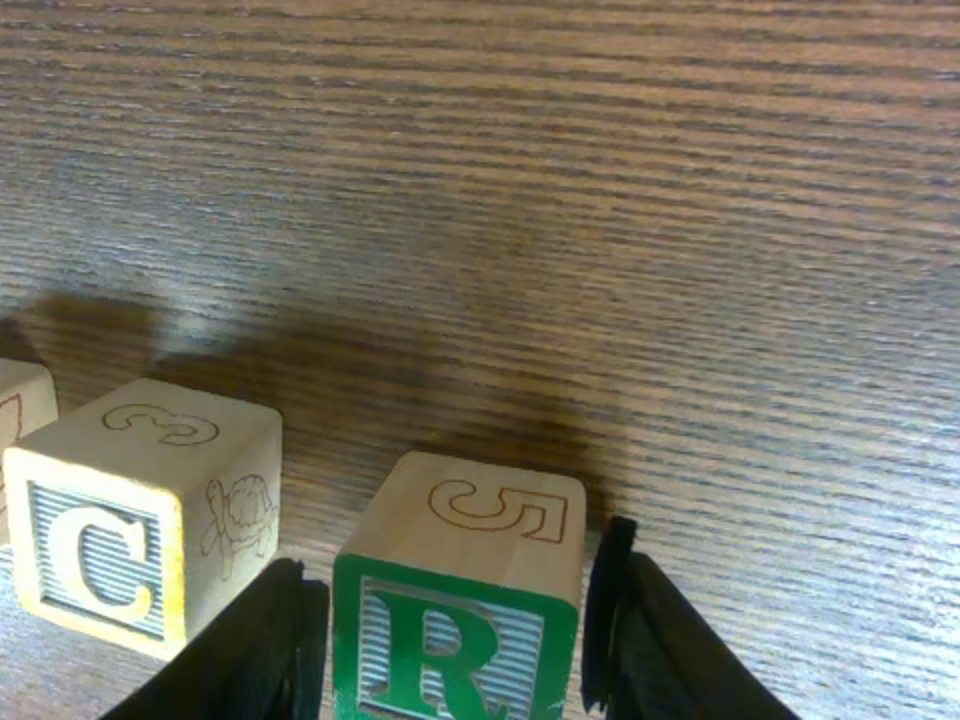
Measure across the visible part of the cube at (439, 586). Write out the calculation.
Real size ~ 3.1 cm
Edges: (335, 586), (581, 586)
Size in pixels = 581 - 335 = 246 px
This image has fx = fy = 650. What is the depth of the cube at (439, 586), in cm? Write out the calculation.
Distance from the camera = focal length * real size / size in pixels = 650 * 3.1 / 246 = 8.2 cm
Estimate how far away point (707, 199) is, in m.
0.09
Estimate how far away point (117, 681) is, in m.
0.15
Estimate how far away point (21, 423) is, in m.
0.12
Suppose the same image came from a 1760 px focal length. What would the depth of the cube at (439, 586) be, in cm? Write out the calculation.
Distance from the camera = focal length * real size / size in pixels = 1760 * 3.1 / 246 = 22.2 cm
